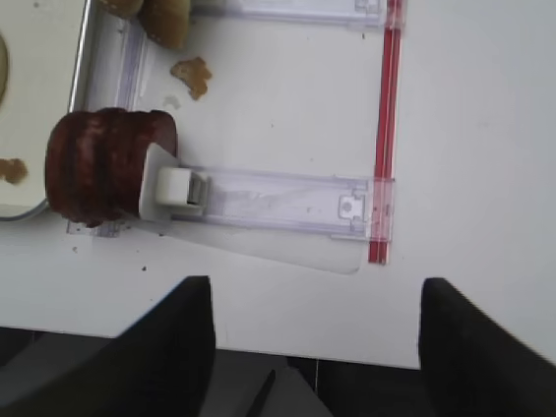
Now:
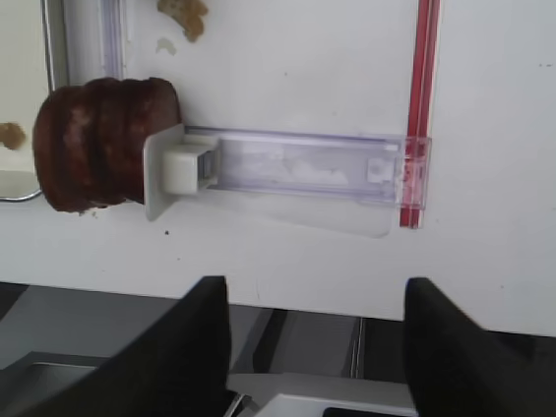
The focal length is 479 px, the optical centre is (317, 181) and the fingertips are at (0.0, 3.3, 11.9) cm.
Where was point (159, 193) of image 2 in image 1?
[152, 203]
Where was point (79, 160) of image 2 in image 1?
[87, 160]
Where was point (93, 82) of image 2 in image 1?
[107, 108]
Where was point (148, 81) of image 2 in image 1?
[156, 110]
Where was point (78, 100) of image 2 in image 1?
[95, 115]
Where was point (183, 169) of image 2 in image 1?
[177, 181]
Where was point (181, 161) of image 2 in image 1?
[176, 174]
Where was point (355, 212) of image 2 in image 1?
[327, 249]
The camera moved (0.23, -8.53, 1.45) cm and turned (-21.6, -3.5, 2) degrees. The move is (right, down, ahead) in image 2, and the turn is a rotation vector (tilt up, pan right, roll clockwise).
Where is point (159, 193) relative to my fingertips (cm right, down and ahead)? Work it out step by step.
Match in image 1: (152, 203)
Lens distortion: small
With the camera's turn undone = (152, 203) rotated by (21.6, 3.5, -2) degrees = (174, 23)
Disparity in y = 23 - 193 = -170 px
Pixels from centre = 23 - 181 = -158 px
Depth = (focal length * move down - pixels from centre * move ahead) / disparity = (479 * (-8.53) - (-158) * 1.45) / (-170) = (-4085.87 - (-229.1)) / (-170) = -3856.77 / (-170) = 22.7 cm
Right of the camera = (x - centre x) * depth / focal length = (159 - 317) * 22.7 / 479 = -7.5 cm
Down from the camera = (y - centre y) * depth / focal length = (193 - 181) * 22.7 / 479 = 0.6 cm
Offset = (right, down, depth) - fingertips = (-7.5, 0.6, 22.7) - (0.0, 3.3, 11.9) = (-7.5, -2.7, 10.8) cm
Is that point where the fingertips would close? no
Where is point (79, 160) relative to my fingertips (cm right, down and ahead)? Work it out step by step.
Match in image 1: (87, 160)
Lens distortion: small
With the camera's turn undone = (87, 160) rotated by (21.6, 3.5, -2) degrees = (100, -21)
Disparity in y = -21 - 160 = -181 px
Pixels from centre = -21 - 181 = -202 px
Depth = (focal length * move down - pixels from centre * move ahead) / disparity = (479 * (-8.53) - (-202) * 1.45) / (-181) = (-4085.87 - (-292.9)) / (-181) = -3792.97 / (-181) = 21.0 cm
Right of the camera = (x - centre x) * depth / focal length = (79 - 317) * 21.0 / 479 = -10.4 cm
Down from the camera = (y - centre y) * depth / focal length = (160 - 181) * 21.0 / 479 = -0.9 cm
Offset = (right, down, depth) - fingertips = (-10.4, -0.9, 21.0) - (0.0, 3.3, 11.9) = (-10.4, -4.2, 9.1) cm
Is that point where the fingertips would close? no
